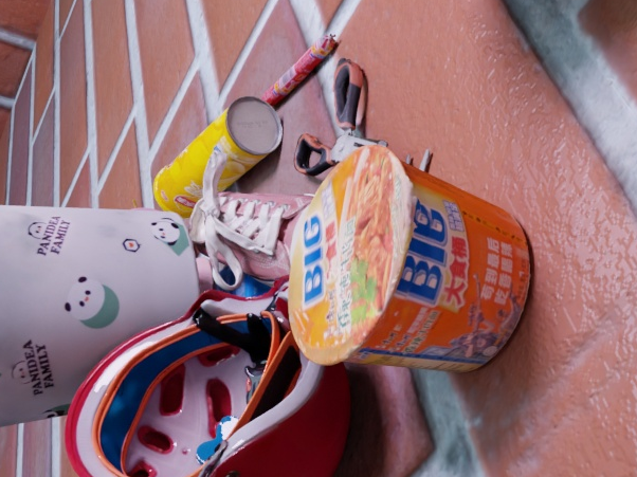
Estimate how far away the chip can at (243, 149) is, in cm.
113.3
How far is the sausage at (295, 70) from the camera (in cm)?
103.7
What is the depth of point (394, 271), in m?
0.607
